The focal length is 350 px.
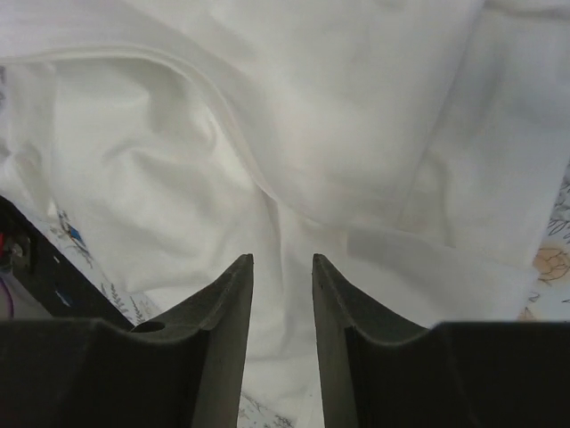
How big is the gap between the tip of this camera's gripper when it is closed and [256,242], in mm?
65

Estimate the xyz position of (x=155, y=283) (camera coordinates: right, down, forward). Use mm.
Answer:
(-90, 46, 241)

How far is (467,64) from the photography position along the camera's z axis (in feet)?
0.503

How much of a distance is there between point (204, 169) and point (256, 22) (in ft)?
0.293

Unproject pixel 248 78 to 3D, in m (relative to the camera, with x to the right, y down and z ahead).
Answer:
(-0.021, -0.081, 0.203)

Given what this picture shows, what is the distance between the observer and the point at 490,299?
17.0cm

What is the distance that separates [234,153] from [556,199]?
0.533 feet

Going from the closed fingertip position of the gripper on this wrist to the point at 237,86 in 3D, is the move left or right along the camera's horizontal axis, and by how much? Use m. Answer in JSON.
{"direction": "left", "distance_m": 0.026}

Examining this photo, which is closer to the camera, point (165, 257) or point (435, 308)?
point (435, 308)

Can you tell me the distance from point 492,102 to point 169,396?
16.7cm

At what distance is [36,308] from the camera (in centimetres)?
49.2

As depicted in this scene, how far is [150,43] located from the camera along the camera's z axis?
19.6cm

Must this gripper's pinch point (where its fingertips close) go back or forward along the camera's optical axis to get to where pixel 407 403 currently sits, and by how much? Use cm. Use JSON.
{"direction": "back", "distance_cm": 10.8}

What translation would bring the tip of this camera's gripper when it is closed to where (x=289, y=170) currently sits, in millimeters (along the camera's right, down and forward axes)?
(4, -46, 51)

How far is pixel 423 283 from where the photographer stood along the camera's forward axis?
187mm

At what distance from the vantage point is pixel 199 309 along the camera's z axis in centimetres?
8.7

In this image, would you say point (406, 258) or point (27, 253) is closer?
point (406, 258)

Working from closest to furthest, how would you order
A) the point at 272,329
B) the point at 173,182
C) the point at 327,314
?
the point at 327,314
the point at 173,182
the point at 272,329

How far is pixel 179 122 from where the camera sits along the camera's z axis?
224mm

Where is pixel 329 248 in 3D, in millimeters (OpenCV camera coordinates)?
(26, 18, 208)

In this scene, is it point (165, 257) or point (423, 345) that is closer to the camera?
point (423, 345)

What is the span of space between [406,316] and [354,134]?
0.343ft

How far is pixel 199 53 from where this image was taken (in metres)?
0.201

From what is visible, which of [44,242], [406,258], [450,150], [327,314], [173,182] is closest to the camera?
[327,314]

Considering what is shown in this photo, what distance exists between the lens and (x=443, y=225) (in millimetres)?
178

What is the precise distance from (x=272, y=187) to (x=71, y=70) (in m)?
0.161

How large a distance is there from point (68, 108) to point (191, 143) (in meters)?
0.095
